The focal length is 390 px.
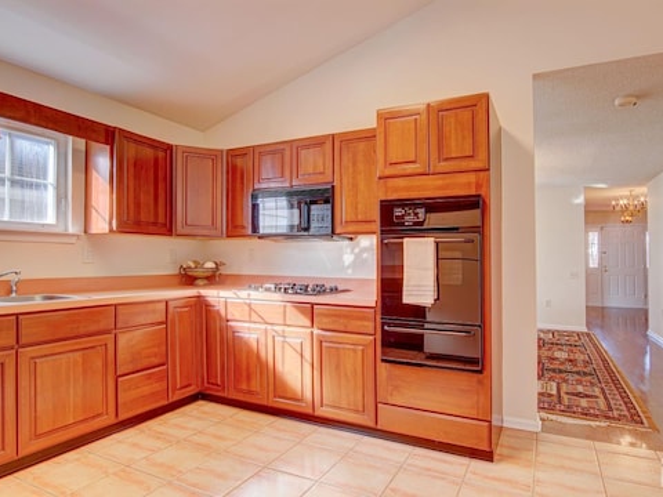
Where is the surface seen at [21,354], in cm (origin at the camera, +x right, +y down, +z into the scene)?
(-170, 58, 233)

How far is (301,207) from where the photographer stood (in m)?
3.24

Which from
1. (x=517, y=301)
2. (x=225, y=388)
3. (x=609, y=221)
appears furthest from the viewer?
(x=609, y=221)

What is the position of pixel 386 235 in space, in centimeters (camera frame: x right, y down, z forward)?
(36, -8, 252)

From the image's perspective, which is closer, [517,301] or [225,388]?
[517,301]

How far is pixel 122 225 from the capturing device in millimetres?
3122

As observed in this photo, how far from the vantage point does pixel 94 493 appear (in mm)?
2109

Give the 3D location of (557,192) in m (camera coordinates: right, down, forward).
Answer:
(3.89, -0.96, 6.45)

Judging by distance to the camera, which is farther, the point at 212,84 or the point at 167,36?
the point at 212,84

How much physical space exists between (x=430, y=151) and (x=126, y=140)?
2.31m

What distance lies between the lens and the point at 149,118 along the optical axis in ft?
12.1

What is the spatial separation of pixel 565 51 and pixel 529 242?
1.29m

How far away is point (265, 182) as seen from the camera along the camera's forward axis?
349cm

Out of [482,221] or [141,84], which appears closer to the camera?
[482,221]

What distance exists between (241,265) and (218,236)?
16.0 inches

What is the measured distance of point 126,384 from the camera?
2.81m

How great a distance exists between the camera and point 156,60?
9.94ft

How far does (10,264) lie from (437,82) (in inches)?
128

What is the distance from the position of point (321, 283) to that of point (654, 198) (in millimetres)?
5648

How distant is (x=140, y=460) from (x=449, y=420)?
184 cm

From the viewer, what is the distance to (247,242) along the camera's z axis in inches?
155

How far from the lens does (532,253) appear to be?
8.55ft

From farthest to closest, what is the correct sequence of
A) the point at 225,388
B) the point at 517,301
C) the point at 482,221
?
1. the point at 225,388
2. the point at 517,301
3. the point at 482,221
